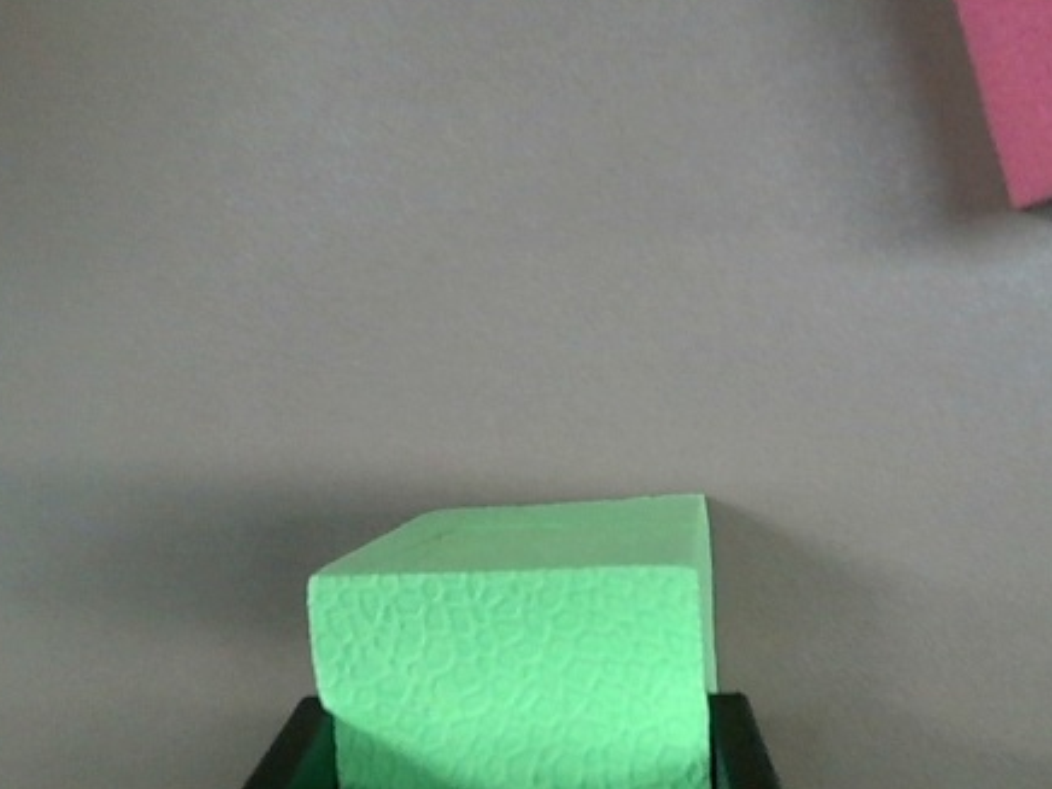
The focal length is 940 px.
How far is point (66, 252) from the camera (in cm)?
21.9
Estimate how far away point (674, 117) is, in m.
0.188
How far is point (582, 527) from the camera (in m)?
0.161
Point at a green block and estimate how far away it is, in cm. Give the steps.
Location: (515, 659)
Edges: (338, 746), (706, 728)
Size in the image = √((706 − 338)² + (746 − 728)²) = 368 px
Physical size ≈ 5.4 cm
Depth = focal length × physical size ÷ size in the image = 940 × 5.4 ÷ 368 = 13.8 cm
